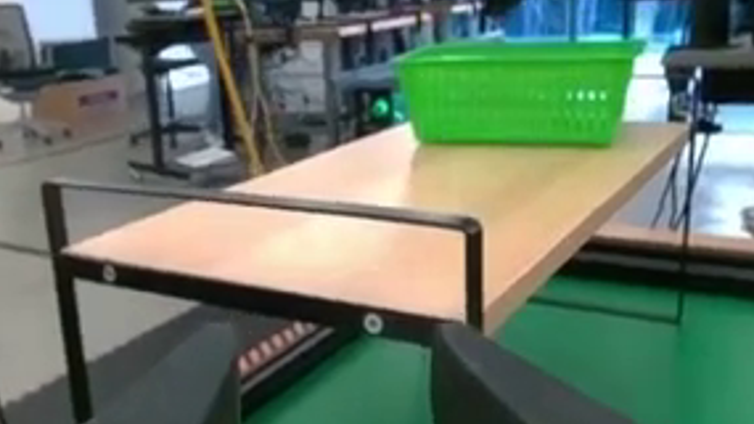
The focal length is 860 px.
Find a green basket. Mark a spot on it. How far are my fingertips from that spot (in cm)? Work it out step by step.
Where the fingertips would meet: pixel (337, 376), depth ≈ 11.0 cm
Green basket: pixel (496, 94), depth ≈ 53.3 cm
Ahead = object depth - fingertip depth = 53.3 - 11.0 = 42.3 cm
Right of the fingertips ≈ 13.8 cm
Down from the fingertips ≈ -10.1 cm
Distance = sqrt(ahead^2 + right^2 + down^2) = sqrt(42.3^2 + 13.8^2 + (-10.1)^2) = 45.6 cm
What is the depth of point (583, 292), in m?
0.69
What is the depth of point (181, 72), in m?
4.98
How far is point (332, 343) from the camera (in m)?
0.61
